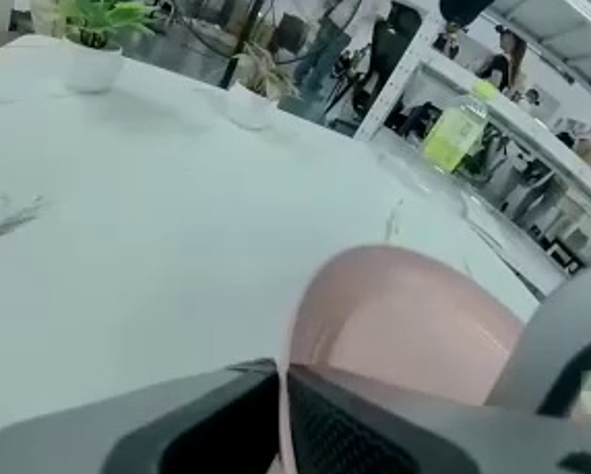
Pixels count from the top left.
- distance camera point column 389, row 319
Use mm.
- 200 mm
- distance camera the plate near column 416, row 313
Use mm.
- 218 mm
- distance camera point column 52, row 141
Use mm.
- 168 mm
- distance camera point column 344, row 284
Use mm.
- 179 mm
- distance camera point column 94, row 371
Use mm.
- 97 mm
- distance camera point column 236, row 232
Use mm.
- 198 mm
